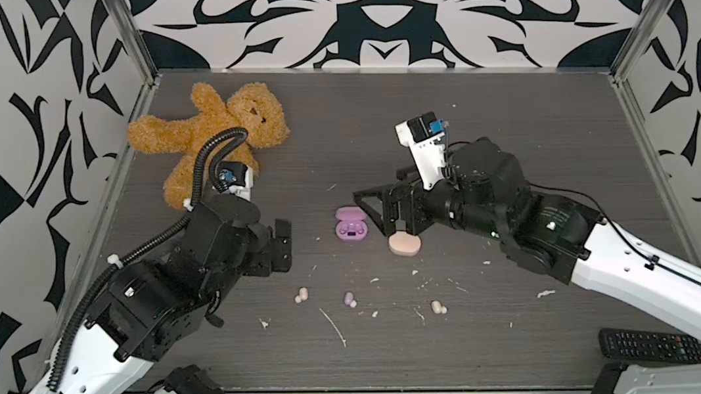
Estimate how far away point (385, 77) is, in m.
1.27
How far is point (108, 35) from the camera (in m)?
1.12
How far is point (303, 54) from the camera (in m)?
1.25
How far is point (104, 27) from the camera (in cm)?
108.5
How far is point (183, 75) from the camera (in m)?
1.25
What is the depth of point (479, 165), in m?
0.53
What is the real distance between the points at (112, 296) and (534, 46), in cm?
108.5
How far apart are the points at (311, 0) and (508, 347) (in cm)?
80.4
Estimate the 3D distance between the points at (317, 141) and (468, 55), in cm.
45.0
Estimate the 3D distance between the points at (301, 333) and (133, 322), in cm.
45.0
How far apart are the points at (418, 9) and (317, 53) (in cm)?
27.6
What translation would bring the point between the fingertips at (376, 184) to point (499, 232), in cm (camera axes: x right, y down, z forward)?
13.1, 3.2, -16.9
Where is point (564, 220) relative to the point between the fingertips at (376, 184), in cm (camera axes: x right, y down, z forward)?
19.5, 1.5, -18.6
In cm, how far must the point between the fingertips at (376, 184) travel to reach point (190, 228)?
28.4
